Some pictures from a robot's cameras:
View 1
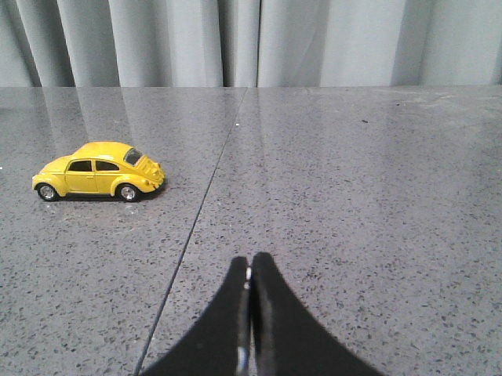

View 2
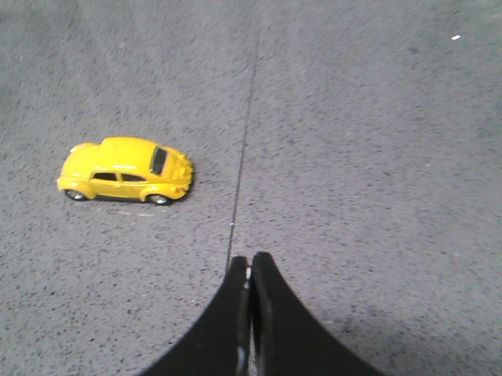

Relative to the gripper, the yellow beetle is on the left.
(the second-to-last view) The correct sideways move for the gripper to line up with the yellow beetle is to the left.
